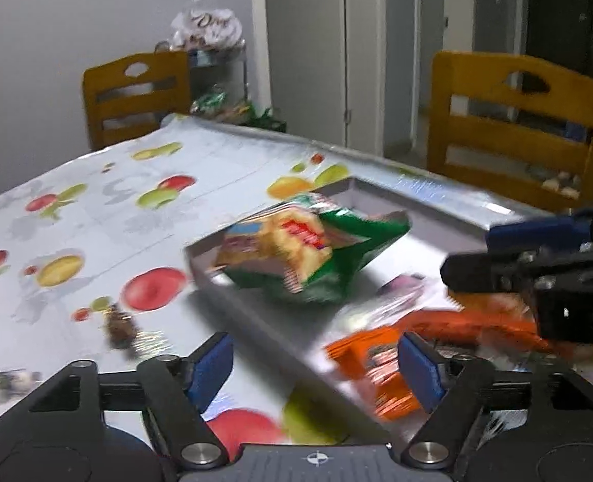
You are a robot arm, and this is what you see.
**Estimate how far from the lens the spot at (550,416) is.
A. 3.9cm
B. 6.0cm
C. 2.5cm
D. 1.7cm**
B.

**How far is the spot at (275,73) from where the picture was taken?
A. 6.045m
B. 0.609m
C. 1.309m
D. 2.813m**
D.

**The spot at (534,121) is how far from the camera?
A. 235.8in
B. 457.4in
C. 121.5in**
C.

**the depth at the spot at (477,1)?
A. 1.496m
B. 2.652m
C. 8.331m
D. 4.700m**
B.

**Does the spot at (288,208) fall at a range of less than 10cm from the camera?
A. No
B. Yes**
A.

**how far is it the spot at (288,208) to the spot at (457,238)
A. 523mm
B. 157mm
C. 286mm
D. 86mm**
B.

